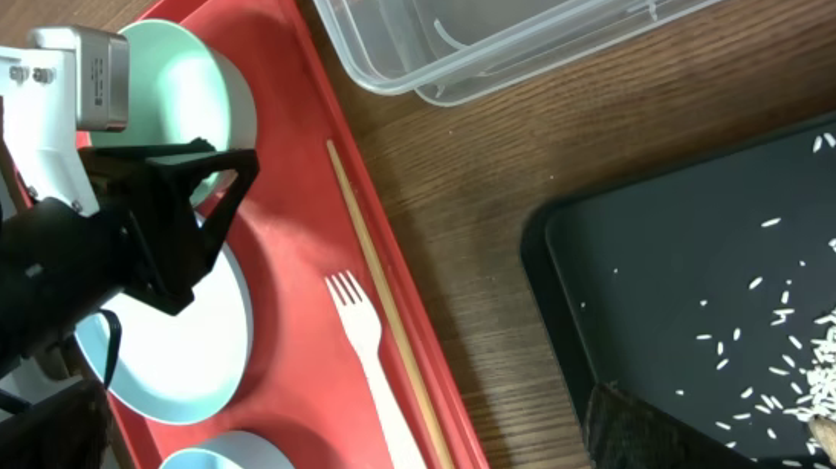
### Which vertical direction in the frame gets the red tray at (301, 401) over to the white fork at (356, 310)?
up

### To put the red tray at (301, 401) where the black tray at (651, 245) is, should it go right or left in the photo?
right

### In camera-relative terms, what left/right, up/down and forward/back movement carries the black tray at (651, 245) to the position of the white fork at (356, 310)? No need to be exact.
left by 145 mm, down by 45 mm, forward by 71 mm

